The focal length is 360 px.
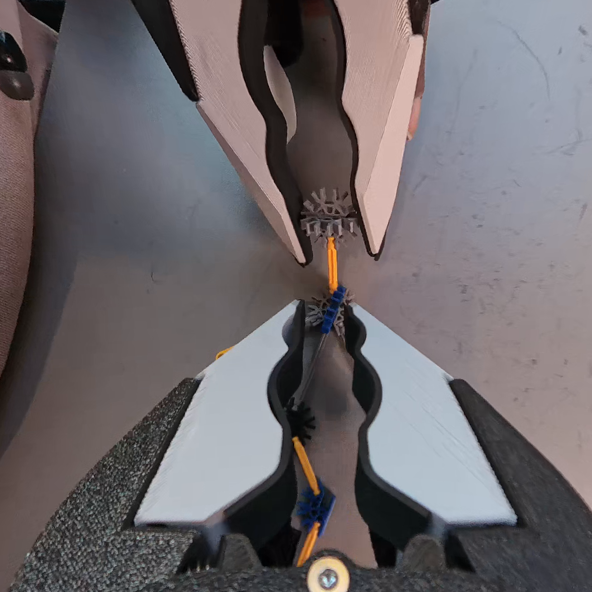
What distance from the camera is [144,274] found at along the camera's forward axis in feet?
0.591

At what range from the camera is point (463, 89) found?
188 mm

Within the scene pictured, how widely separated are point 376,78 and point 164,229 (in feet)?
0.379

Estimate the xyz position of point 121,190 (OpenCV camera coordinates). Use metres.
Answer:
(-0.081, -0.048, 0.193)

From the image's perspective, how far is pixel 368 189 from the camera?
12.5 cm

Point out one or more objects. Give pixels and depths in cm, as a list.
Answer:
- short yellow rod (331, 264): 15.0 cm

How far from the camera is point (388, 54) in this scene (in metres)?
0.111

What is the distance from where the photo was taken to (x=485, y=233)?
0.551ft

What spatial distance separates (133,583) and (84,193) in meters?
0.184

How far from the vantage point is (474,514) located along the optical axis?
0.186 feet

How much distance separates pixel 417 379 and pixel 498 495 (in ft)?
0.116

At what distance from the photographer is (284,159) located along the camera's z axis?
144mm

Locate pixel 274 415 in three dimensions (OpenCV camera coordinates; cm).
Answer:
(-0.4, 2.8, 8.2)

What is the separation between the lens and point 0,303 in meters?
0.163

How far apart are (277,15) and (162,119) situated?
81mm
